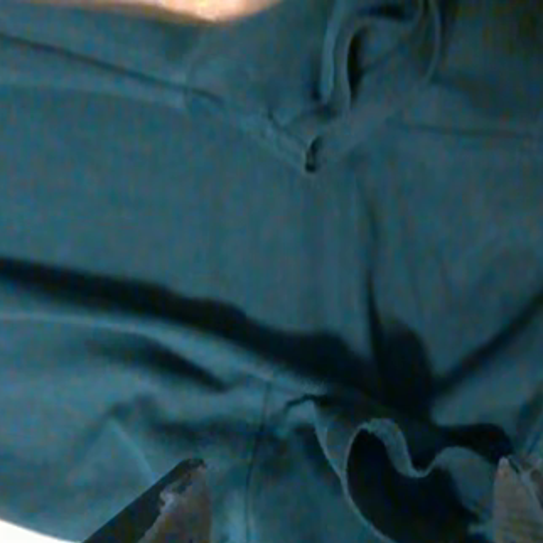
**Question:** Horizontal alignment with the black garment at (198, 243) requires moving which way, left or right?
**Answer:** left

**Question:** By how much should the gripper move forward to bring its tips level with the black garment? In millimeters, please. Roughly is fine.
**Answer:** around 183 mm

